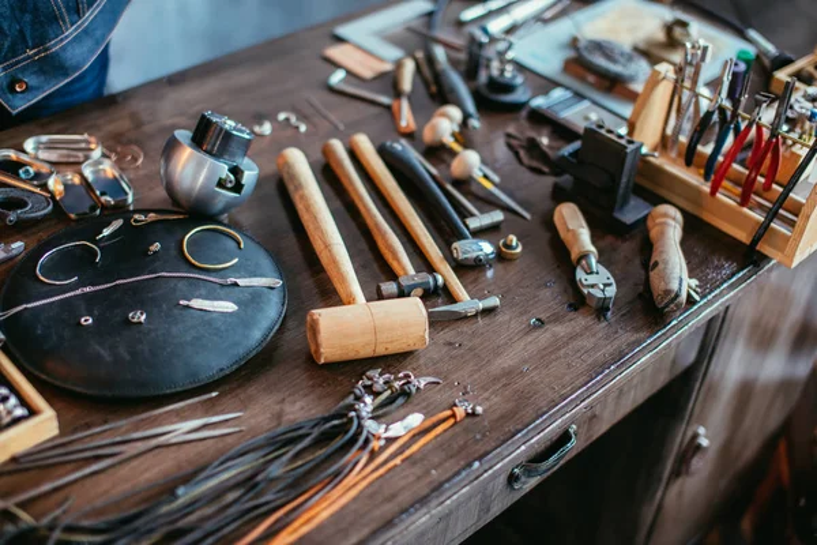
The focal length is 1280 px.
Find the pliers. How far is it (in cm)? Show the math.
Pixel: (770, 149)
Opposite edges: (745, 205), (794, 79)
Size in the image = √((794 - 745)² + (205 - 79)²) = 135 px
Physical size ≈ 13.9 cm
Depth = focal length · physical size / size in the image = 1280 · 13.9 / 135 = 131.8 cm
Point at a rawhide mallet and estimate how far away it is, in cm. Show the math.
Pixel: (357, 314)
Opposite edges: (281, 153), (381, 354)
Size in the image = √((381 - 281)² + (354 - 153)²) = 225 px
Physical size ≈ 21.1 cm
Depth = focal length · physical size / size in the image = 1280 · 21.1 / 225 = 120.0 cm
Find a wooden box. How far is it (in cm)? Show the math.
Pixel: (721, 205)
Opposite edges: (631, 117), (813, 251)
Size in the image = √((813 - 631)² + (251 - 117)²) = 226 px
Physical size ≈ 24.6 cm
Depth = focal length · physical size / size in the image = 1280 · 24.6 / 226 = 139.3 cm
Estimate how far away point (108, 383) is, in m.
1.145
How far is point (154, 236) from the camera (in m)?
1.283
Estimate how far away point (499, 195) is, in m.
1.414
